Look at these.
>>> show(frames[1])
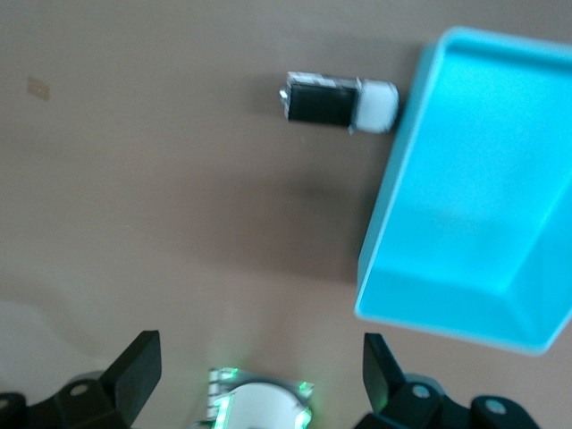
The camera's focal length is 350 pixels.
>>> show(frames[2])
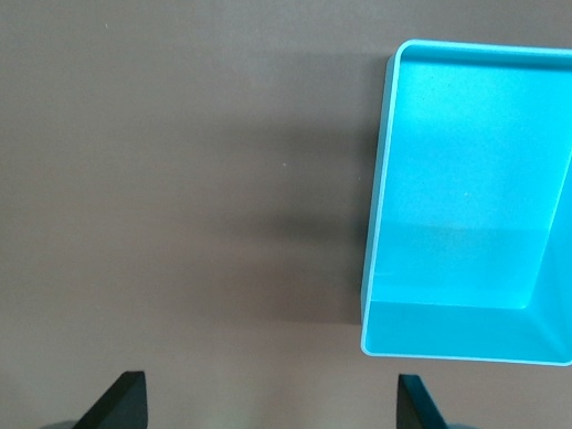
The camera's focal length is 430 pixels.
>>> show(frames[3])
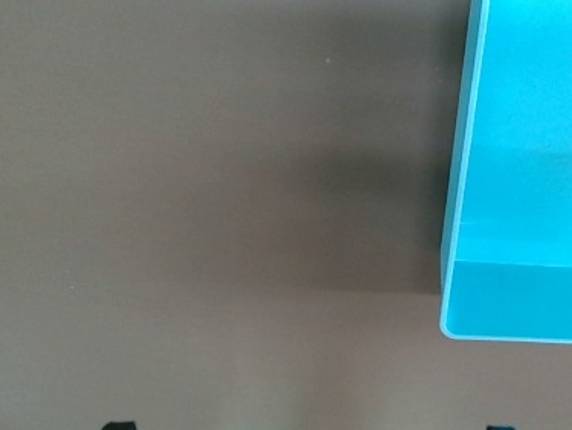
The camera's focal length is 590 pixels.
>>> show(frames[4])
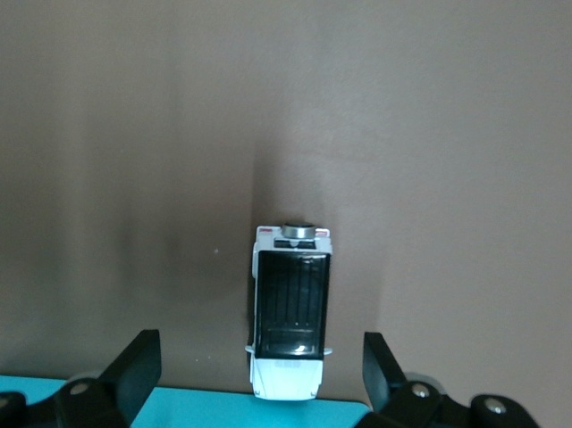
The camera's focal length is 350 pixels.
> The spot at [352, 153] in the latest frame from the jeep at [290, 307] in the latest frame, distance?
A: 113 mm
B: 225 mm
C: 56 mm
A
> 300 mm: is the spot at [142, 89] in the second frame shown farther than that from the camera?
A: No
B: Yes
B
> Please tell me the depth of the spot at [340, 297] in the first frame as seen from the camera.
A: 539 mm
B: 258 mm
A
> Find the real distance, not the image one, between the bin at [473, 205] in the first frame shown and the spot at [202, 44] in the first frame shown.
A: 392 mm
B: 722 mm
A
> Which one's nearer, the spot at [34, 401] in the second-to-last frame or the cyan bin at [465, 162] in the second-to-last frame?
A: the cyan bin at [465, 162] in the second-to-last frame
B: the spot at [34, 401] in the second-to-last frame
A
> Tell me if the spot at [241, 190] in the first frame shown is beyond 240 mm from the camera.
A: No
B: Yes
B
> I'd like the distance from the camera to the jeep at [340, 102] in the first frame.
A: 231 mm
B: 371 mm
B
